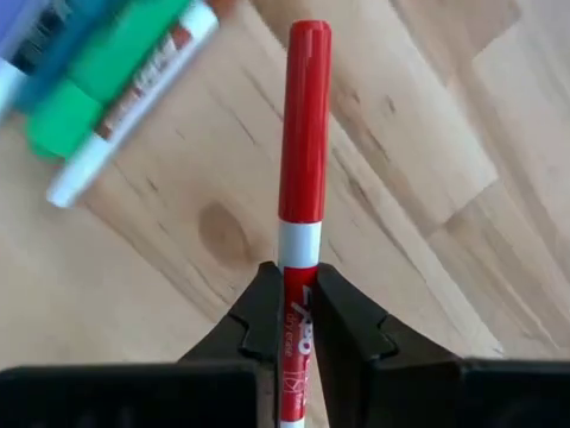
* **the point at 175,277 camera depth:** 15.8cm
* **depth excess of the point at 115,294 over the point at 26,21:** 3.2cm
* **the point at 305,334 z distance from camera:** 9.6cm
* **the point at 175,277–the point at 115,294 distance:** 2.5cm
* **viewer distance to the point at 56,203:** 13.8cm
* **distance the point at 305,334 to the point at 324,113:** 5.4cm
* **the point at 324,113 vs the point at 230,219 nearer:** The point at 324,113
